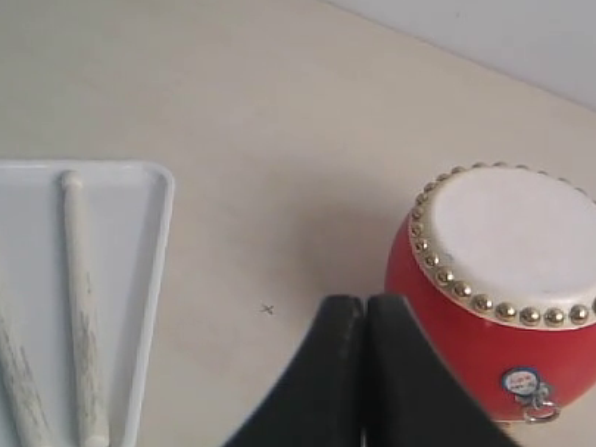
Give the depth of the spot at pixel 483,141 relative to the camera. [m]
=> 0.623m
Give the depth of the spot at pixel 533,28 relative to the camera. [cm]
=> 66.1cm
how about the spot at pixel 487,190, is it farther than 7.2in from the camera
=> yes
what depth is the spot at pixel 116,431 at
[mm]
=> 417mm
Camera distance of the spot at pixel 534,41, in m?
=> 0.668m
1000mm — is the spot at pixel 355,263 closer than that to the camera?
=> yes
